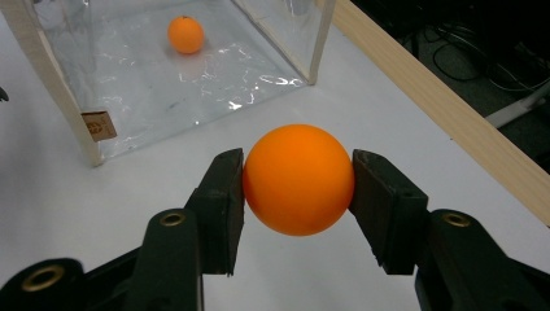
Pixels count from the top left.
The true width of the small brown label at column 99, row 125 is 0.019 meters.
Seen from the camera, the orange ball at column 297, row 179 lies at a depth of 0.080 meters.
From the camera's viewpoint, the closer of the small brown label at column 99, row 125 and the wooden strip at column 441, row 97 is the small brown label.
